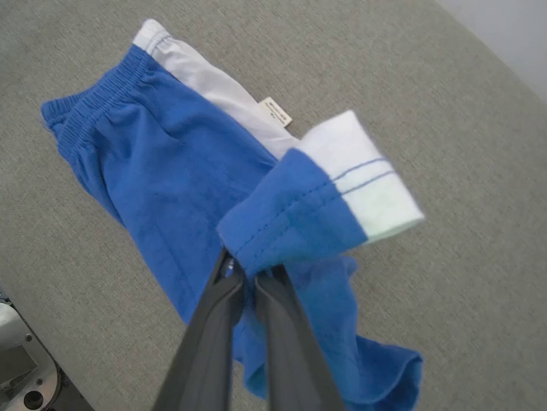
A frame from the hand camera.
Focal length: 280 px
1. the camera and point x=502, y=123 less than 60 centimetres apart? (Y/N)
Y
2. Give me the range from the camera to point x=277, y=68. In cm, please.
About 24.2 centimetres.
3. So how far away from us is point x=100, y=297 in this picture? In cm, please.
20.3 centimetres, roughly.
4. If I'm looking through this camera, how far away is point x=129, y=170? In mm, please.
It's about 178 millimetres away.
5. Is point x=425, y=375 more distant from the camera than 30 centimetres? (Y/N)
N
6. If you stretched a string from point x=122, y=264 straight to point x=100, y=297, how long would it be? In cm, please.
Around 3.2 centimetres.
